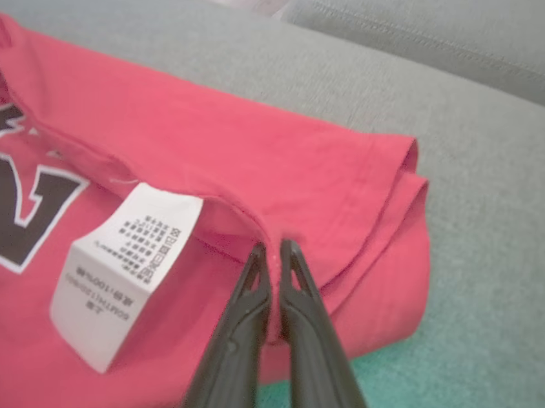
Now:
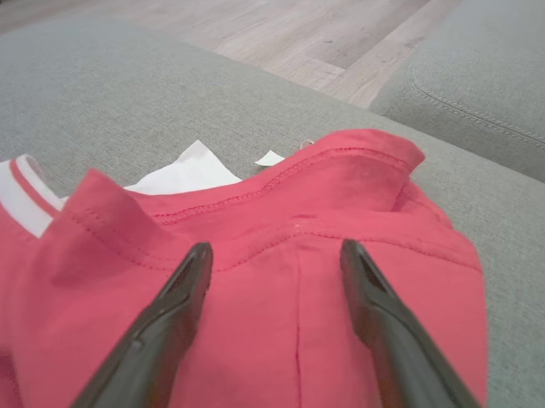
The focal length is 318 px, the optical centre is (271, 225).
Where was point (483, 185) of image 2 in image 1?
[342, 53]
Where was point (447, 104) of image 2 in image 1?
[335, 10]
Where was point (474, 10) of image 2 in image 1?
out of view
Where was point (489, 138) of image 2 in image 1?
[375, 39]
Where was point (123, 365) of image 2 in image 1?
on the gripper
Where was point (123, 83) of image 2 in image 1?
out of view
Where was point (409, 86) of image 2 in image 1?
out of view
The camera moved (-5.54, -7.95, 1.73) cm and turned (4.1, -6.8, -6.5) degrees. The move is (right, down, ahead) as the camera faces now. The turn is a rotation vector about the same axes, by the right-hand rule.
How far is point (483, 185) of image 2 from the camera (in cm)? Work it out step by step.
Match in image 1: (342, 53)
Lens distortion: small
With the camera's turn undone = (342, 53) rotated by (-4.1, 6.8, 6.5) degrees = (398, 87)
Parallax in y = 87 - 185 = -98 px
Pixels from centre = 87 - 225 = -138 px
Depth = (focal length * move down - pixels from centre * move ahead) / parallax = (318 * (-7.95) - (-138) * 1.73) / (-98) = (-2528.1 - (-238.74)) / (-98) = -2289.36 / (-98) = 23.4 cm
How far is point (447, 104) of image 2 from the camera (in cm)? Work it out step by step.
Match in image 1: (335, 10)
Lens distortion: small
With the camera's turn undone = (335, 10) rotated by (-4.1, 6.8, 6.5) degrees = (394, 45)
Parallax in y = 45 - 104 = -59 px
Pixels from centre = 45 - 225 = -180 px
Depth = (focal length * move down - pixels from centre * move ahead) / parallax = (318 * (-7.95) - (-180) * 1.73) / (-59) = (-2528.1 - (-311.4)) / (-59) = -2216.7 / (-59) = 37.6 cm
